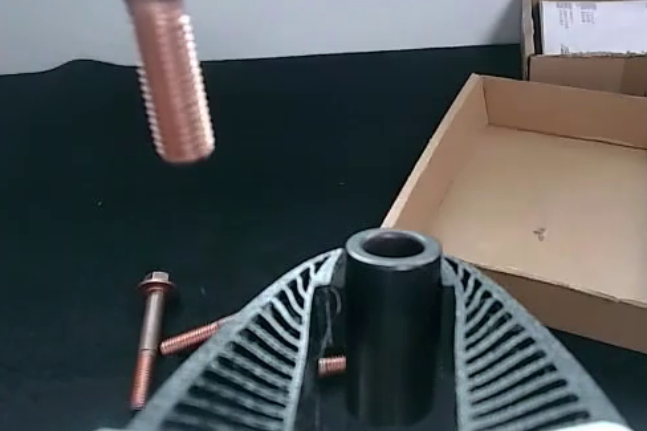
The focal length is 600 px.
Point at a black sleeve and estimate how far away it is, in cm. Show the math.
Position in the image: (394, 344)
Endpoints: (393, 231), (393, 426)
Apparent size = 426 − 231 = 195 px
Physical size ≈ 4.1 cm
Distance = focal length × physical size ÷ apparent size = 600 × 4.1 ÷ 195 = 12.6 cm
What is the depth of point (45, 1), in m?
0.497
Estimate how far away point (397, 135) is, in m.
0.431
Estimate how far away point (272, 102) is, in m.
0.480
